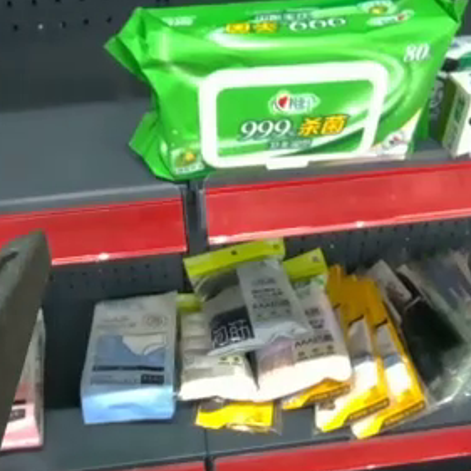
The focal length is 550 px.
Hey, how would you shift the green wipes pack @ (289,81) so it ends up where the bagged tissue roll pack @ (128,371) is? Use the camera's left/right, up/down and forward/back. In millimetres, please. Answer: left 167; down 261; forward 418
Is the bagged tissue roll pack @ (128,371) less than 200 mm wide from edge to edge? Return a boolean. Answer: True
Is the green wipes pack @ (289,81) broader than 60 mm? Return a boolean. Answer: True
